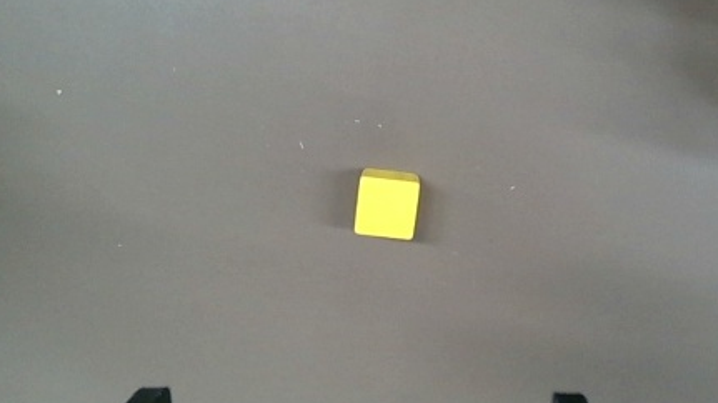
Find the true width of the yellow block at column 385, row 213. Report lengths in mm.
That'd be about 48 mm.
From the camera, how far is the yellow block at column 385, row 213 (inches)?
21.1 in from the camera.
